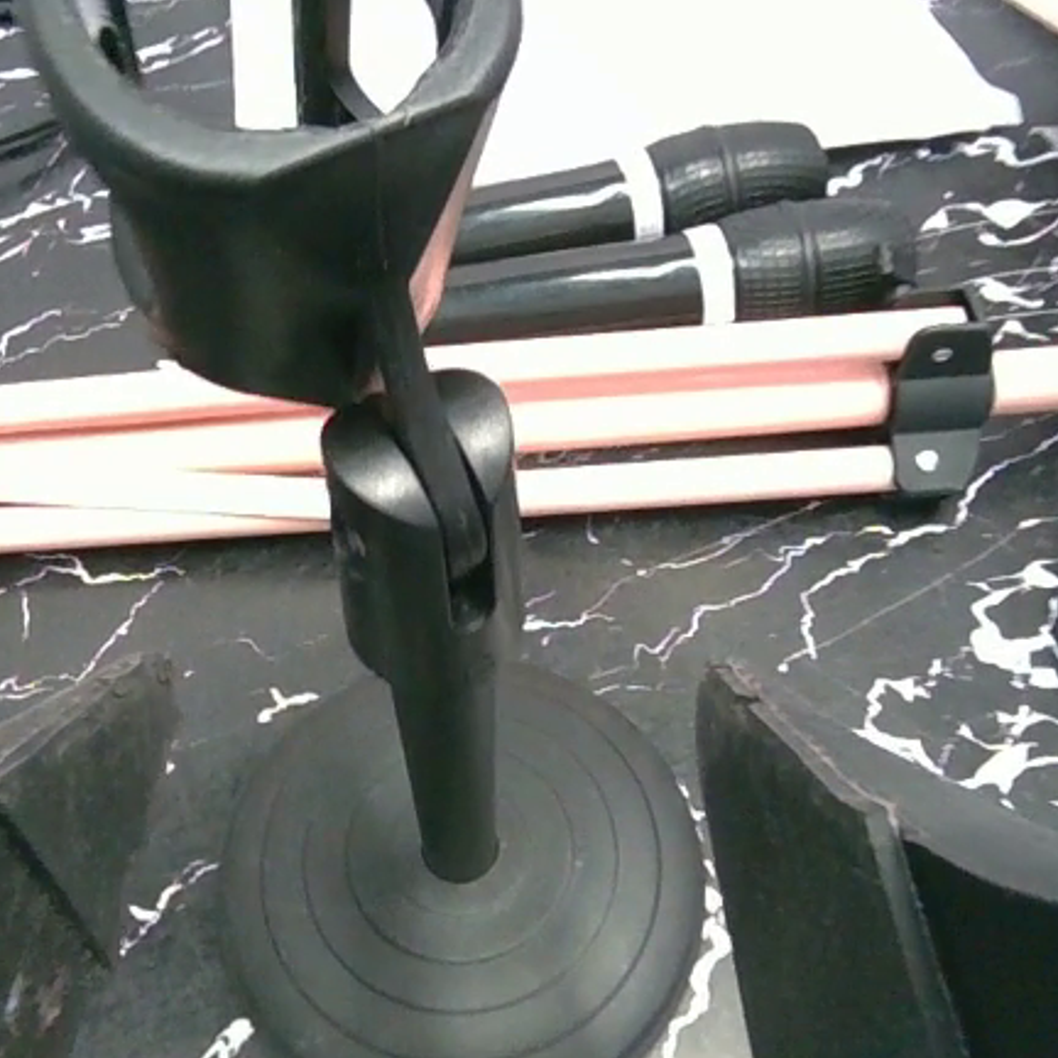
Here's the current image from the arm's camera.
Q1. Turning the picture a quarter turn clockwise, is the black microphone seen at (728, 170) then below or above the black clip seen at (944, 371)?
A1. above

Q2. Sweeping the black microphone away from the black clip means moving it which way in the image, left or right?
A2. left

